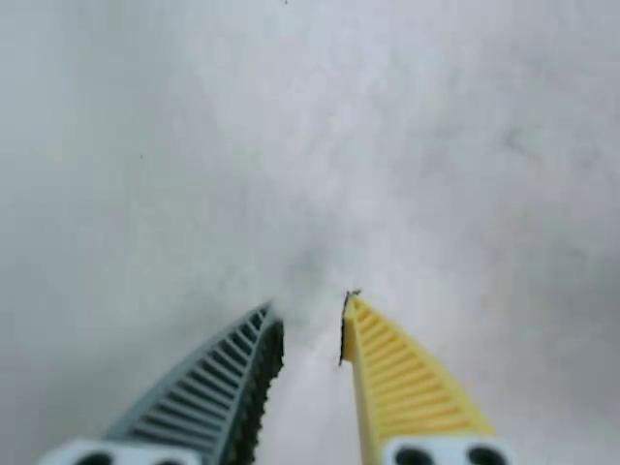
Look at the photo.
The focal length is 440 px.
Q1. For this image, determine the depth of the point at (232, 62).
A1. 15.2 cm

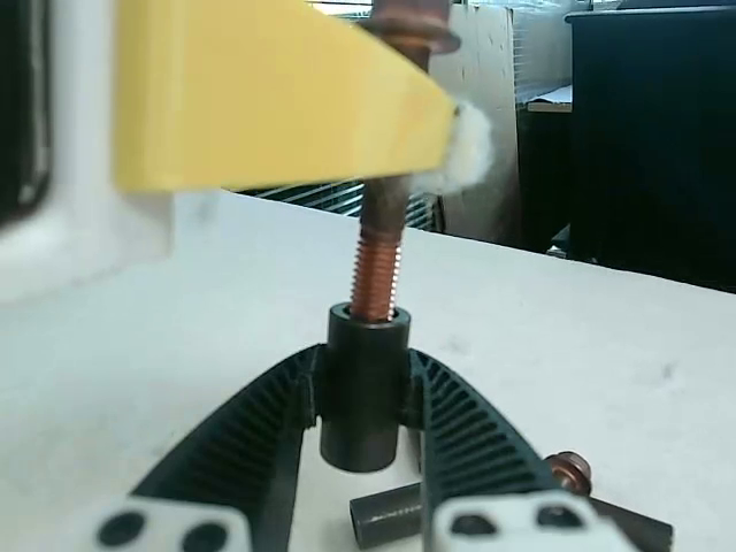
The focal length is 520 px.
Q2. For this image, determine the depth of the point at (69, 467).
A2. 23.8 cm

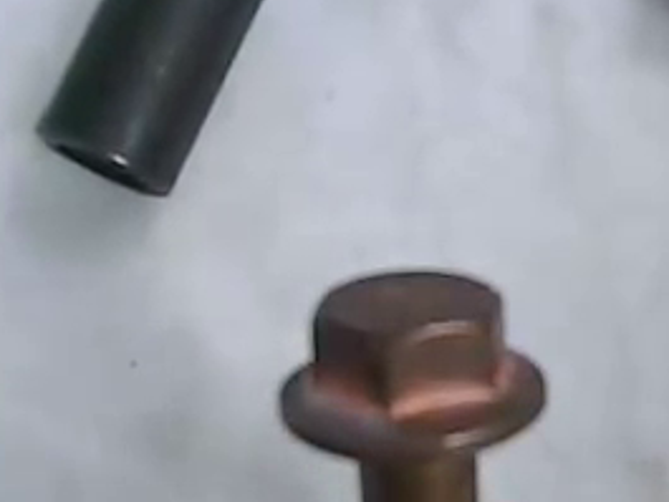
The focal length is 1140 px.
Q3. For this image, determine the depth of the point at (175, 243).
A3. 16.1 cm

